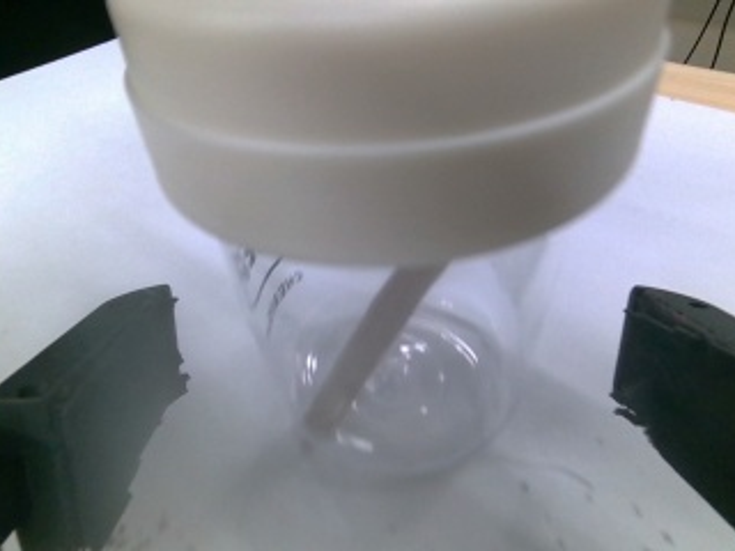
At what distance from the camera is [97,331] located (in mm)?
73

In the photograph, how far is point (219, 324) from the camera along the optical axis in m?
0.173

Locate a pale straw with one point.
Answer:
(370, 345)

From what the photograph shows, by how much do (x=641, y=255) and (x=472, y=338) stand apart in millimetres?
74

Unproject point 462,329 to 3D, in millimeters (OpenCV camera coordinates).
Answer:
(31, 18, 164)

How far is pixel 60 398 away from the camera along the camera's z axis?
0.196ft

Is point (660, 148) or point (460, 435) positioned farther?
point (660, 148)

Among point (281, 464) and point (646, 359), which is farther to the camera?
point (281, 464)

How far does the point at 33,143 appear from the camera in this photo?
284 mm

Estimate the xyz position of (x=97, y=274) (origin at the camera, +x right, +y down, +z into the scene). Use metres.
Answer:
(-0.109, 0.000, 0.196)

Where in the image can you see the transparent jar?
(405, 370)

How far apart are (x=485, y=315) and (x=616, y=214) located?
0.254 feet

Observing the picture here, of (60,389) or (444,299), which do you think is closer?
(60,389)

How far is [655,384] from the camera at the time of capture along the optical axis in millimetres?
83

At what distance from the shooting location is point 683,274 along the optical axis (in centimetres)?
17.6

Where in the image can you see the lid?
[393, 138]

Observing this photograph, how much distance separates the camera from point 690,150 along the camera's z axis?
0.228 meters

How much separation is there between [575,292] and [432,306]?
0.049 metres

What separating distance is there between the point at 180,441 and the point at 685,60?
1.396 meters

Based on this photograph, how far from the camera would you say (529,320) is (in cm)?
16.5
